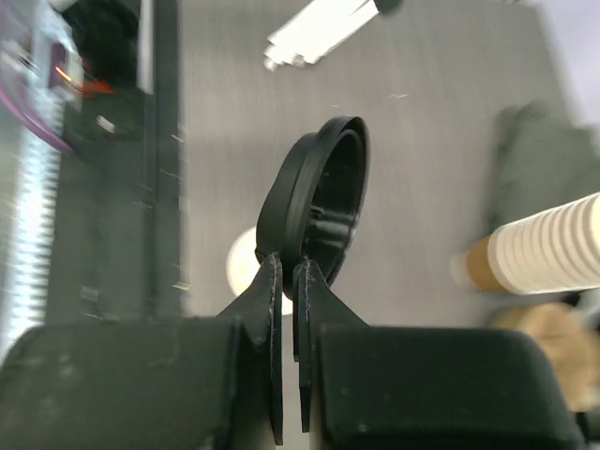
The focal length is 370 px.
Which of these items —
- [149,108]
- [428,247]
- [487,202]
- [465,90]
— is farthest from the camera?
[465,90]

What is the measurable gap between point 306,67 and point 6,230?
0.432 m

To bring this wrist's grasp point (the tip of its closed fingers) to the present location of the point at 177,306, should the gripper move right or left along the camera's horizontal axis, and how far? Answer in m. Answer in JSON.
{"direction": "left", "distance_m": 0.137}

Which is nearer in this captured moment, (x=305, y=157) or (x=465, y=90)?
(x=305, y=157)

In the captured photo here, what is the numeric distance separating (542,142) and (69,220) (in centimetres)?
67.4

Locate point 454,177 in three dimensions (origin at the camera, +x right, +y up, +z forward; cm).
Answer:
(23.2, 7.1, 55.5)

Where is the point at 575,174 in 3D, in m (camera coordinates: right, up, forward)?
(0.438, 0.080, 0.581)

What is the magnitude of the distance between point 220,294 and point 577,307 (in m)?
0.488

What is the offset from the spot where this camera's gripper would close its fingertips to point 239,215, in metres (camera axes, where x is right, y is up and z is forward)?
(-0.074, 0.030, 0.307)

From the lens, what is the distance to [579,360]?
0.423m

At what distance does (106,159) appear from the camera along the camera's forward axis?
432mm

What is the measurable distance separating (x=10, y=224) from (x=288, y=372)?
342 millimetres

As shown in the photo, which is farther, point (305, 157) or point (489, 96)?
point (489, 96)

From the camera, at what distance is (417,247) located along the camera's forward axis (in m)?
0.505

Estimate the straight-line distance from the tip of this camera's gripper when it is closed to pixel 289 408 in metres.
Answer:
0.319

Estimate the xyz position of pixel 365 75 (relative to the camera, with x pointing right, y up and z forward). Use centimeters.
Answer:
(9.9, 23.2, 56.8)

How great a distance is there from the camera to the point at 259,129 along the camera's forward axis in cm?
49.7

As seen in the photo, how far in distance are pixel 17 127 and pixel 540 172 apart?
0.715 m

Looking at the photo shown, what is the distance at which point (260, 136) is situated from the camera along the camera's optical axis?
495 mm

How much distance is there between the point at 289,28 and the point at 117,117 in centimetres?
28.2

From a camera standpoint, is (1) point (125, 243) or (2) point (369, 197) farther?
(2) point (369, 197)

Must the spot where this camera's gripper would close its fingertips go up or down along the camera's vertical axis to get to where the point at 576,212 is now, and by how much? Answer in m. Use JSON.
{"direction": "up", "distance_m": 0.029}

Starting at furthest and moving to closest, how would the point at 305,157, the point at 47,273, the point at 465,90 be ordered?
1. the point at 465,90
2. the point at 47,273
3. the point at 305,157

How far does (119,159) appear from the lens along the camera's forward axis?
1.432 feet

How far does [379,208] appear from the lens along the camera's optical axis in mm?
507

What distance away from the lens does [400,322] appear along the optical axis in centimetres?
46.8

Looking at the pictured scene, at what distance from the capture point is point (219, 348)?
0.139 ft
